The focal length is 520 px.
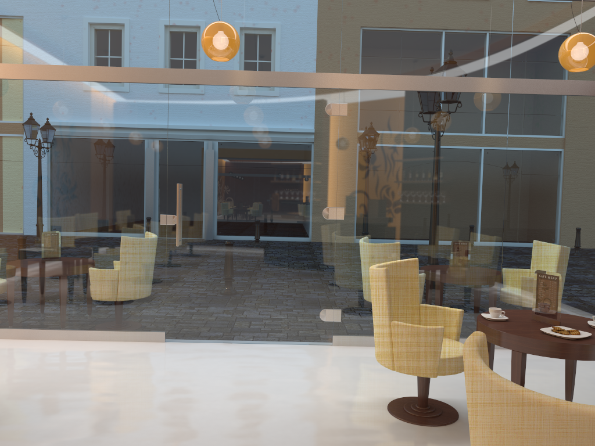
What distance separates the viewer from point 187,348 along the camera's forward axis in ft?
16.0

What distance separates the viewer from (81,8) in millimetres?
4864

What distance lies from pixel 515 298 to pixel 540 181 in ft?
3.83

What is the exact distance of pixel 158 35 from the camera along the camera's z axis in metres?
4.89

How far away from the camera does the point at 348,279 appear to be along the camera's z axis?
5.04 m

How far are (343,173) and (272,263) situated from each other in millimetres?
1112

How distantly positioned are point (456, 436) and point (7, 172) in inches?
178

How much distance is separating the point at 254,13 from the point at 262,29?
0.56 ft

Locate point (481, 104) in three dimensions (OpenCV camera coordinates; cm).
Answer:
(178, -115, 497)

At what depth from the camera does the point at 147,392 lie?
3.76m

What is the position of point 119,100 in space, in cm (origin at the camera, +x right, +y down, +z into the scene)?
(-169, -117, 491)

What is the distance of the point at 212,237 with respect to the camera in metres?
4.99

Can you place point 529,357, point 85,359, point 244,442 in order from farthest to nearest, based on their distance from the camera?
point 529,357 > point 85,359 > point 244,442

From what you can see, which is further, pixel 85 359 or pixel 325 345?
pixel 325 345

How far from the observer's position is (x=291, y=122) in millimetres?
4949

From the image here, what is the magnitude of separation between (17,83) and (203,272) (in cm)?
251

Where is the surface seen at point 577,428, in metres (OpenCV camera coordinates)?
(0.64, 0.47, 1.18)

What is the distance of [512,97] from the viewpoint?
4.97 meters

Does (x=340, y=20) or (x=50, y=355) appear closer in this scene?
(x=50, y=355)

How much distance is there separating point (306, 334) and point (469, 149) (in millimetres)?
2403

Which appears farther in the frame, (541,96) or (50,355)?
(541,96)

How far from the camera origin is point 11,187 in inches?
194

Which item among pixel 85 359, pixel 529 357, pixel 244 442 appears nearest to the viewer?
pixel 244 442
